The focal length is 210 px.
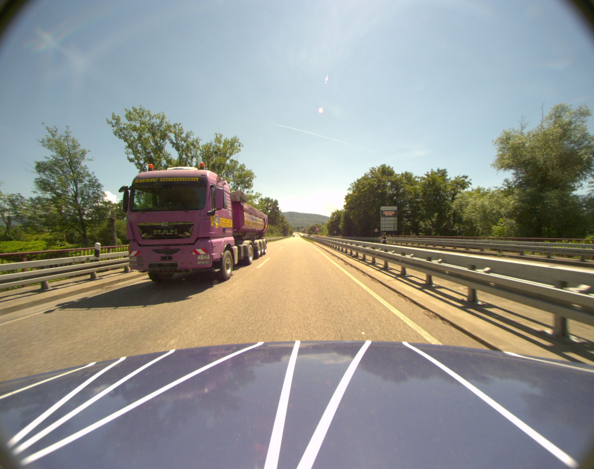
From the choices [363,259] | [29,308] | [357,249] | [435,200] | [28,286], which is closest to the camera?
[29,308]

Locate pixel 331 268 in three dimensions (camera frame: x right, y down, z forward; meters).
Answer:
(1.59, 1.52, 9.94)

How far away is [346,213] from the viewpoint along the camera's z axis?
62125 millimetres

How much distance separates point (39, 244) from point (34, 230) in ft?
69.6

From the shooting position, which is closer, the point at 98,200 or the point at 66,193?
the point at 66,193

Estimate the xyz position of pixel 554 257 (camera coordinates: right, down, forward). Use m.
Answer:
(14.51, 1.16, 11.81)

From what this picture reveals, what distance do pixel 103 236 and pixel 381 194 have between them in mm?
74139

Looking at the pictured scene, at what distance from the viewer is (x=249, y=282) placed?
291 inches

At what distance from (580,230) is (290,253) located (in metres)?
27.7

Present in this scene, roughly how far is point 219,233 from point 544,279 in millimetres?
11613

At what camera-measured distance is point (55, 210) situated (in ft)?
115

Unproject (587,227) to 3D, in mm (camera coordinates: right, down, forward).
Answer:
(27396, -894, 19786)

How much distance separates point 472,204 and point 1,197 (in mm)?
39350

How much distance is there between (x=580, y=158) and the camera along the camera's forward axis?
2002 centimetres

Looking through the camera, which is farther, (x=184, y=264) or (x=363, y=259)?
(x=363, y=259)

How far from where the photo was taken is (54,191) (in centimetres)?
3687

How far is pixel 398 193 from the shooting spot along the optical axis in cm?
3733

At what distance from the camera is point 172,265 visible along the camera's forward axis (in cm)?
588

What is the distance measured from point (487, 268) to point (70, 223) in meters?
58.2

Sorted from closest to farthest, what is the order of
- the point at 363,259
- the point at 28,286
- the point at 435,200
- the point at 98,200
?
the point at 28,286 < the point at 363,259 < the point at 435,200 < the point at 98,200

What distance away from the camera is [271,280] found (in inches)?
296

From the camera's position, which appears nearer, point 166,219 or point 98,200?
point 166,219

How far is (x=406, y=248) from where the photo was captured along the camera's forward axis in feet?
78.5
